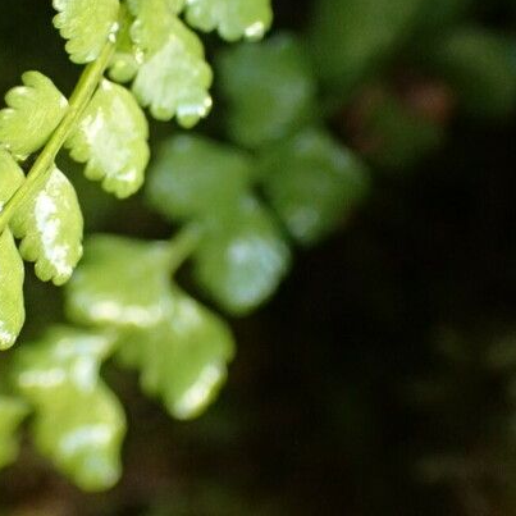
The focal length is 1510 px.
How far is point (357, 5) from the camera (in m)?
0.112
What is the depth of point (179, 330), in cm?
11.3
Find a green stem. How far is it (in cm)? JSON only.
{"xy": [9, 209], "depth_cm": 8.0}
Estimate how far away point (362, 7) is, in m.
0.112
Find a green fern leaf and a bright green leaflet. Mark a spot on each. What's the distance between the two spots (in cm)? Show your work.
Green fern leaf: at (73, 406), depth: about 11.2 cm
Bright green leaflet: at (113, 140), depth: about 8.5 cm
Offset across the image: about 2.0 cm
Depth offset = 11.2 - 8.5 = 2.7 cm
Total distance = sqrt(offset across the image^2 + depth offset^2) = sqrt(2.0^2 + 2.7^2) = 3.4 cm
